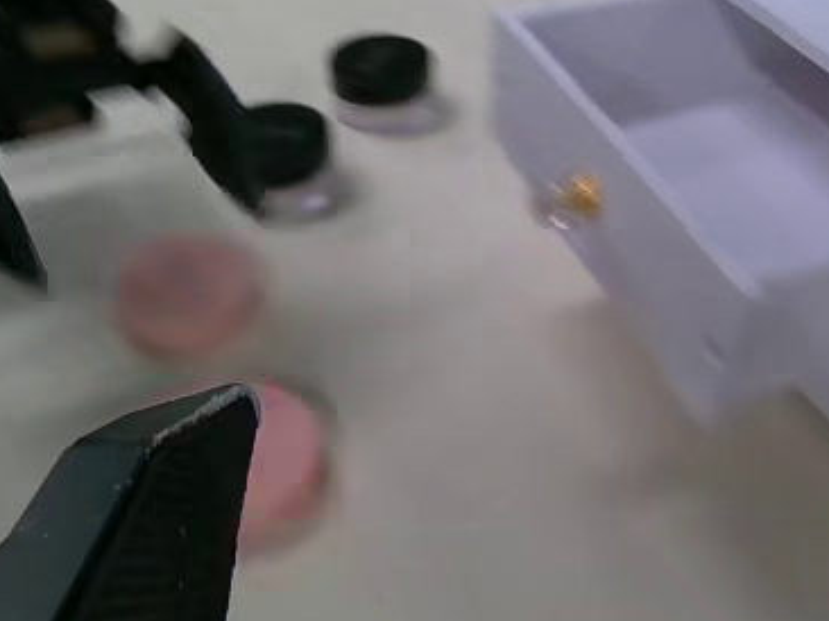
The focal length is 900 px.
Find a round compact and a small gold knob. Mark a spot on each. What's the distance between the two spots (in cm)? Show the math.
Round compact: at (379, 71), depth ≈ 43.9 cm
Small gold knob: at (569, 202), depth ≈ 26.2 cm
Gap across the image ≈ 11.7 cm
Depth gap = 43.9 − 26.2 = 17.7 cm
Total distance = √(gap across the image² + depth gap²) = √(11.7² + 17.7²) = 21.2 cm
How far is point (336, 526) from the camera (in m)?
0.28
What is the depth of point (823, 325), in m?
0.22
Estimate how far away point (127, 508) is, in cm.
6.8
